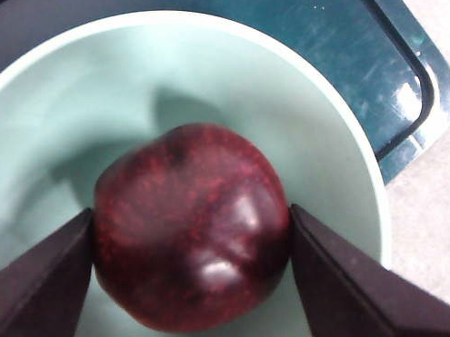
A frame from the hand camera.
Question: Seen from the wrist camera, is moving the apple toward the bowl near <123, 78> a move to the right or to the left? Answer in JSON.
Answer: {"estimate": "left"}

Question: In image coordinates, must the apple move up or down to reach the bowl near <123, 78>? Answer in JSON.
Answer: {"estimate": "up"}

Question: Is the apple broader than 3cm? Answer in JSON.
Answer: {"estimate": true}

